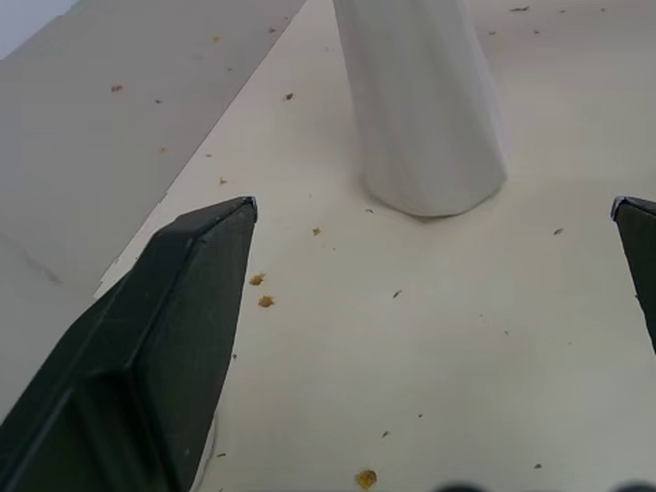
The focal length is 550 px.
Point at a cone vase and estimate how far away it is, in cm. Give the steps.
Location: (414, 72)
Opposite edges: (347, 68), (479, 45)
Span in the image = √((479 − 347)² + (68 − 45)²) = 134 px
True span ≈ 5.8 cm
Depth = focal length × true span ÷ span in the image = 550 × 5.8 ÷ 134 = 23.8 cm
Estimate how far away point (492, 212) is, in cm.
26.9
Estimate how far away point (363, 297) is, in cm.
25.4
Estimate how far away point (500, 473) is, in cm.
18.5
